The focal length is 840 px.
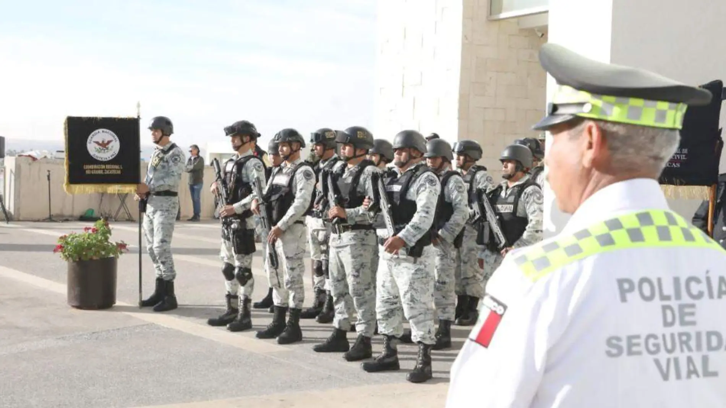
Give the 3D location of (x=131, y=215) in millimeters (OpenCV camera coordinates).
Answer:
(-6214, 297, 22594)

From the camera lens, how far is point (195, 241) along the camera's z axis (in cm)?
1750

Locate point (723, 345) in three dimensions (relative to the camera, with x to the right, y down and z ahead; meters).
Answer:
(0.70, 0.28, 1.65)

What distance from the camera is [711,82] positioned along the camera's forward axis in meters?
5.83

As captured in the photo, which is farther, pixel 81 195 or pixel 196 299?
pixel 81 195

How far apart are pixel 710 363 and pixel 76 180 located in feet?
31.2

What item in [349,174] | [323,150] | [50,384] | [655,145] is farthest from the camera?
[323,150]

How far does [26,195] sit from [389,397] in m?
17.8

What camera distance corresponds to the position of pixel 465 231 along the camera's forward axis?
32.1 feet

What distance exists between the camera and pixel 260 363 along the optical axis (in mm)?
7109

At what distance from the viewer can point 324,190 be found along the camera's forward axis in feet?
26.5

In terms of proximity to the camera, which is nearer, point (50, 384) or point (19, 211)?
point (50, 384)

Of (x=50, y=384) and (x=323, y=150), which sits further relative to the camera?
(x=323, y=150)

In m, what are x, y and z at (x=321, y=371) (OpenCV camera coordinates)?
(-0.34, 1.37, 6.88)

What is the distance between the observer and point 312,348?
307 inches

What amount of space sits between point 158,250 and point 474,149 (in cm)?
387

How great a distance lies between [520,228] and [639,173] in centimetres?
695

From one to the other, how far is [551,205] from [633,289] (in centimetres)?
496

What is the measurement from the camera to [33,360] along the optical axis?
713 centimetres

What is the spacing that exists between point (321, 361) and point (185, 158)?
3.75 metres

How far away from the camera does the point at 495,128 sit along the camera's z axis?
1535 cm

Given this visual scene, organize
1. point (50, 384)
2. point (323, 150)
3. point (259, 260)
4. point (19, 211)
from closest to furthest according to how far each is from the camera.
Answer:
point (50, 384)
point (323, 150)
point (259, 260)
point (19, 211)

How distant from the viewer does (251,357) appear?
736 cm
